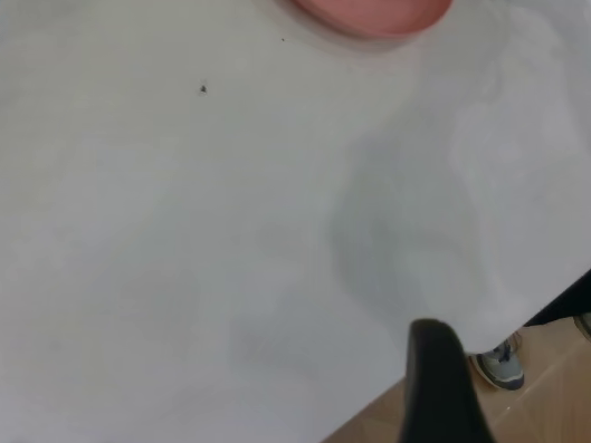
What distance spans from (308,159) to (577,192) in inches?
11.06

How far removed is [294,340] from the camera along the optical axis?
1.422 ft

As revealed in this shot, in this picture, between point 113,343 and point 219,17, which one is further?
point 219,17

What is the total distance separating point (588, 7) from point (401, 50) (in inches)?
11.46

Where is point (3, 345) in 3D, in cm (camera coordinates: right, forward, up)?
(-14.8, 35.5, -6.3)

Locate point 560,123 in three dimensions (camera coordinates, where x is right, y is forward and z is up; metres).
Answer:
(0.247, 0.639, 0.092)

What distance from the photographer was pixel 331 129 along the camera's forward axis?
501mm

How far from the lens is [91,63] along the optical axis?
1.398ft

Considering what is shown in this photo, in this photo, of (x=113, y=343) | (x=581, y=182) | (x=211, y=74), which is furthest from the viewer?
(x=581, y=182)

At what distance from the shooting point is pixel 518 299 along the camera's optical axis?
542 mm

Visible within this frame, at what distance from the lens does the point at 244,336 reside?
0.418 m

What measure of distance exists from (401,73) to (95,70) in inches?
9.76

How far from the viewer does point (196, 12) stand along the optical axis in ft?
1.560

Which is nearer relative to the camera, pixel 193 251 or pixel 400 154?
pixel 193 251

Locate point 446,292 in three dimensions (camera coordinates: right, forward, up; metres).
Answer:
(0.112, 0.506, -0.053)

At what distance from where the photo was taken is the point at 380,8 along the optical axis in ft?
1.842

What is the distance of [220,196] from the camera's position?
43.9cm

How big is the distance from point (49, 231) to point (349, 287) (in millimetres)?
195

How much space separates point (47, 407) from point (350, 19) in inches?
14.15

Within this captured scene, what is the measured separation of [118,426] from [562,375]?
151.0 cm

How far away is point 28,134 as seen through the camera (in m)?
0.393

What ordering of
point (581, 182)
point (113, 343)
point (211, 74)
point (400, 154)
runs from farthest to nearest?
point (581, 182) → point (400, 154) → point (211, 74) → point (113, 343)

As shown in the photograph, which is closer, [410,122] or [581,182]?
[410,122]
